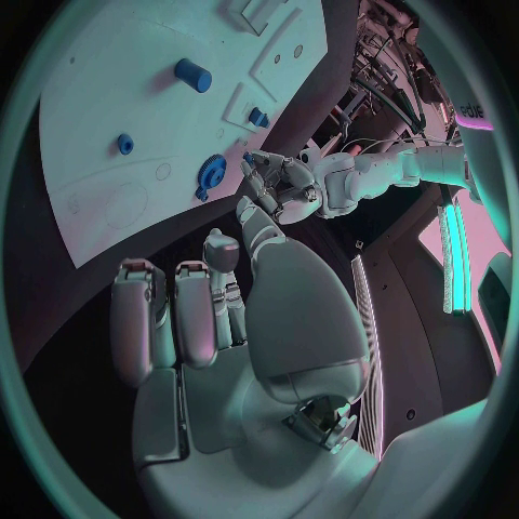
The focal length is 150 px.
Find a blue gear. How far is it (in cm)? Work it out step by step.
Pixel: (211, 172)
Opposite edges: (196, 194), (223, 157)
Apparent size = √((223 - 196)² + (194 - 157)²) = 46 px
True size ≈ 7.5 cm
Distance from the camera = focal length · true size / apparent size = 150 · 7.5 / 46 = 24.5 cm
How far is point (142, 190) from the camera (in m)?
0.154
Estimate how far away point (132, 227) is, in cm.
17.8
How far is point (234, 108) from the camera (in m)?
0.172
